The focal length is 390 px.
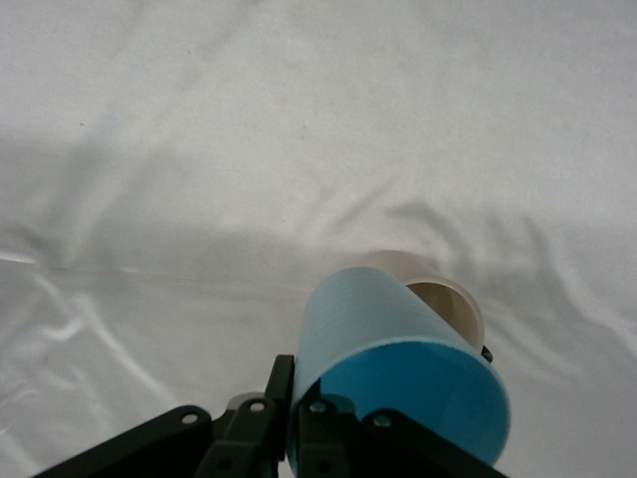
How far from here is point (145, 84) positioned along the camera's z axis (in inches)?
11.75

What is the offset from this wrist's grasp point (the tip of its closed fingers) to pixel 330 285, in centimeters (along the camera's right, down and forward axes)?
(1.5, -4.0, 3.8)

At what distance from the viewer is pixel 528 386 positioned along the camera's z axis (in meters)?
0.38

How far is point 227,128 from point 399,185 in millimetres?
150

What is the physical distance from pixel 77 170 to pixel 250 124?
0.14 m

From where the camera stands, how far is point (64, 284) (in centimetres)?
33.1

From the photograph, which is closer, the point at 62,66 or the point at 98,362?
the point at 62,66

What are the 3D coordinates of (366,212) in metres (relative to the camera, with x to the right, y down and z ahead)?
(0.039, -0.026, 0.334)

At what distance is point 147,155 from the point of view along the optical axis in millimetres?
311

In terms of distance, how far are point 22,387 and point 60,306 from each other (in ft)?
0.30

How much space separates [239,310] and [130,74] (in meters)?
0.21

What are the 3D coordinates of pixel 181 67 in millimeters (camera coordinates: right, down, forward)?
(-109, -137, 297)

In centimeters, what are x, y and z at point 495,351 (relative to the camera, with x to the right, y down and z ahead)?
(16.9, 10.5, 37.3)

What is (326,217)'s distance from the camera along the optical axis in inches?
13.09

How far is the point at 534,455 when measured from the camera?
40.3cm

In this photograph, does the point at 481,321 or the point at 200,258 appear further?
the point at 200,258

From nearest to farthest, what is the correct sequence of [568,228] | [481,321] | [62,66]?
[481,321]
[62,66]
[568,228]

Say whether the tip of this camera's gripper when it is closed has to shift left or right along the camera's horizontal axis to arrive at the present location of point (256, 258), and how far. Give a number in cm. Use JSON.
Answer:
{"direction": "left", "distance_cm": 4.7}

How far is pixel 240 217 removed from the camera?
1.075ft

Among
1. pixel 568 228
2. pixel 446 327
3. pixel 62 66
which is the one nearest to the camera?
pixel 446 327

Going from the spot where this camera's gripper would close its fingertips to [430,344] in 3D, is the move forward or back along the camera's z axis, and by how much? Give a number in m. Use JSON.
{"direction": "forward", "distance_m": 0.035}

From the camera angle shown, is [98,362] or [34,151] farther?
[98,362]

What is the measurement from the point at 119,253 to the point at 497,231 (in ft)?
1.09

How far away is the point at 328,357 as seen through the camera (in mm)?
130

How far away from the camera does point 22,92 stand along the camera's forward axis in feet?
0.96

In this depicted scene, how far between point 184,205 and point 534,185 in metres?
0.30

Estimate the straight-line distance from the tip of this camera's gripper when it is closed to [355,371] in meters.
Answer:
0.05
